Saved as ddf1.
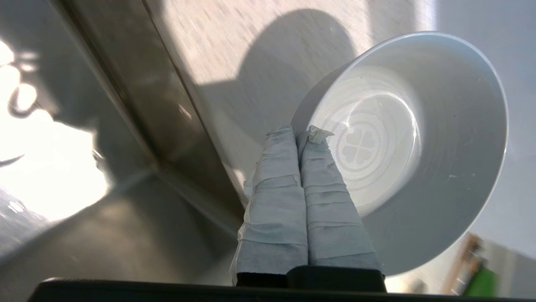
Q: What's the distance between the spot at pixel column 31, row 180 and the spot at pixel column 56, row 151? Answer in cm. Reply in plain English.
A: Just about 4.1 cm.
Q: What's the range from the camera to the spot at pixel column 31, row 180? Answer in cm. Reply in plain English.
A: 29.1 cm from the camera.
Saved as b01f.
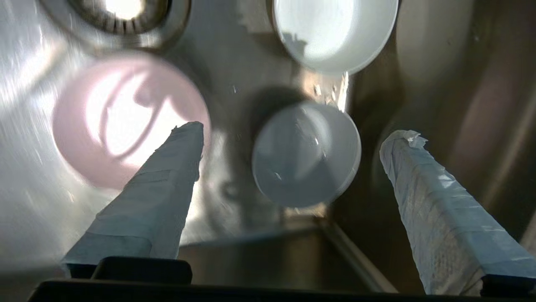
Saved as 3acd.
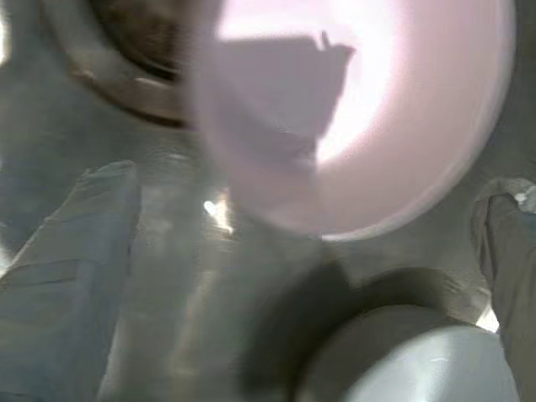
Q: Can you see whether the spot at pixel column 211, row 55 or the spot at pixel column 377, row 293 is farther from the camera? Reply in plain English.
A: It's the spot at pixel column 377, row 293.
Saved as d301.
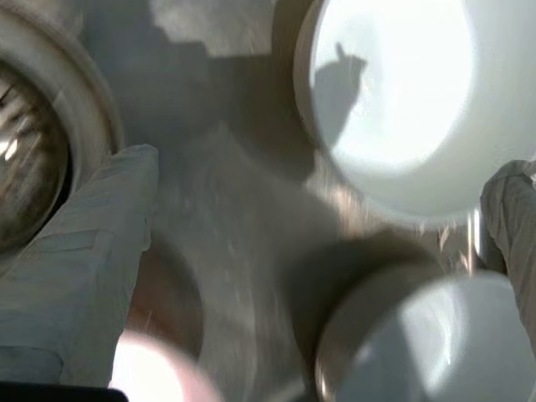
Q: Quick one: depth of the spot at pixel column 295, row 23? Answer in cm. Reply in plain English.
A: It's 21.2 cm away.
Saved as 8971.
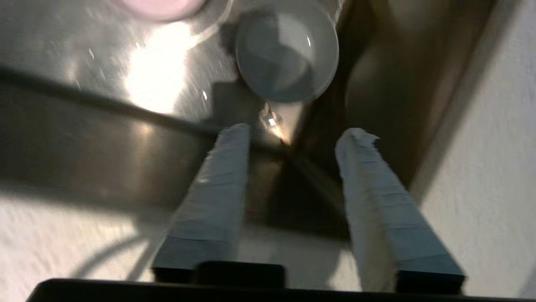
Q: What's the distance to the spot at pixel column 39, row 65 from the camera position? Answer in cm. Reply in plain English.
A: About 29.5 cm.
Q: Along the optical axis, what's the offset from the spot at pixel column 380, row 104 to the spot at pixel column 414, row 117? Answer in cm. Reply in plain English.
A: Close to -4.4 cm.
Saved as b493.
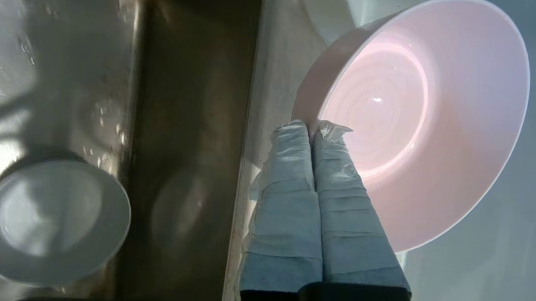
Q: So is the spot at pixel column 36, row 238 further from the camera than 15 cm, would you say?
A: yep
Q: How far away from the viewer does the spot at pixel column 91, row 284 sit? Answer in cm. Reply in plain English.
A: About 35.6 cm from the camera.
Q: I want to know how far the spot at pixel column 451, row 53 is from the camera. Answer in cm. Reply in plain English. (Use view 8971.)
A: Close to 19.8 cm.
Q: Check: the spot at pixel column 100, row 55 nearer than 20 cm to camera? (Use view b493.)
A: nope
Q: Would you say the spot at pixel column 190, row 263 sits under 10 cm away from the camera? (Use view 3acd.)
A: nope
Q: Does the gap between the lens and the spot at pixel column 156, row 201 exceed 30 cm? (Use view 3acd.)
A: nope
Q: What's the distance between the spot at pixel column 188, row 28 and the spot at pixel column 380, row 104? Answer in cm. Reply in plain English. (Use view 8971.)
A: 24.0 cm or so.
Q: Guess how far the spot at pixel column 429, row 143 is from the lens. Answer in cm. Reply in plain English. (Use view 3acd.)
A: It's roughly 24.6 cm from the lens.
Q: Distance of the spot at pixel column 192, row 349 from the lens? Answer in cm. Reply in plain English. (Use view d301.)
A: 23.0 cm or so.
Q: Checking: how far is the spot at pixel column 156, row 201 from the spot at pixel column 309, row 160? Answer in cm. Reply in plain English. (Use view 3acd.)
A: ~6.9 cm
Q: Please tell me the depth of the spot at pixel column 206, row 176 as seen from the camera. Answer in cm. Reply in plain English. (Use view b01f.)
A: About 31.0 cm from the camera.
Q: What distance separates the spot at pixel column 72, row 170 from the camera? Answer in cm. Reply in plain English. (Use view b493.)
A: It's about 33.5 cm away.
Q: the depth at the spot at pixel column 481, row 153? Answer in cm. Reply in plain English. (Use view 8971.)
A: Close to 19.2 cm.
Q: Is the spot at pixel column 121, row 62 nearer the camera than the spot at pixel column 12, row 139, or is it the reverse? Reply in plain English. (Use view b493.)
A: The spot at pixel column 12, row 139 is the nearer one.
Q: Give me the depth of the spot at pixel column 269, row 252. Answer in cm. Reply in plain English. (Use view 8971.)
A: 17.8 cm from the camera.
